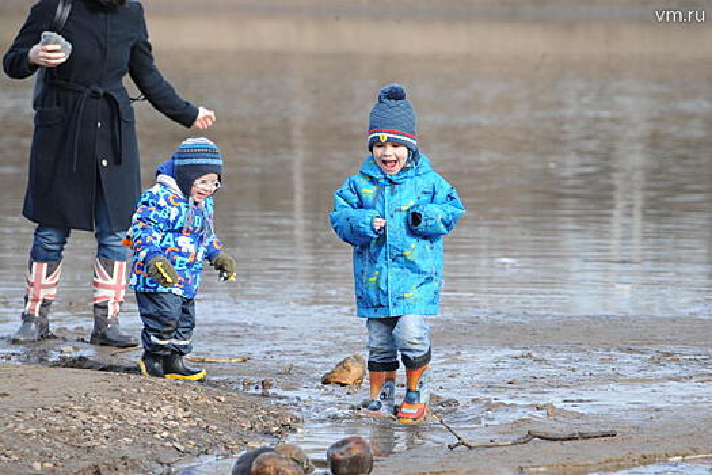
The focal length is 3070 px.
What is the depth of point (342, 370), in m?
14.500
